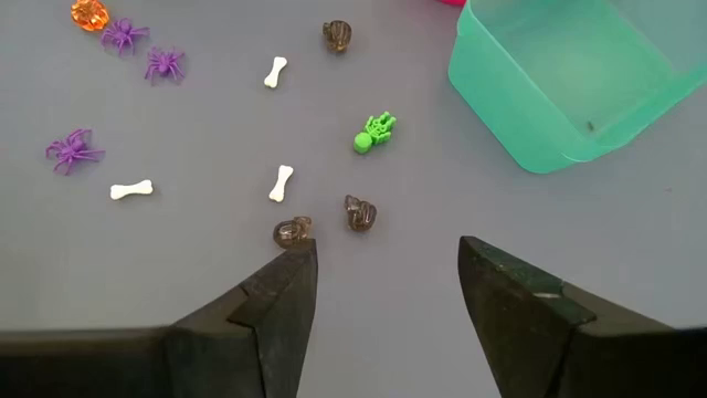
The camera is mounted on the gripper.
How far does the camera sit from pixel 90,212? Report lengths in mm. Tell me briefly. It's about 226 mm away.
Find the distance between pixel 383,117 and the camera. Report lengths in mm. Tell me briefly. The camera is 249 mm from pixel 383,117.
How far is pixel 634,223 from me, looking through this camera? Report lengths in mm. Tell me briefly. I'd say 249 mm.
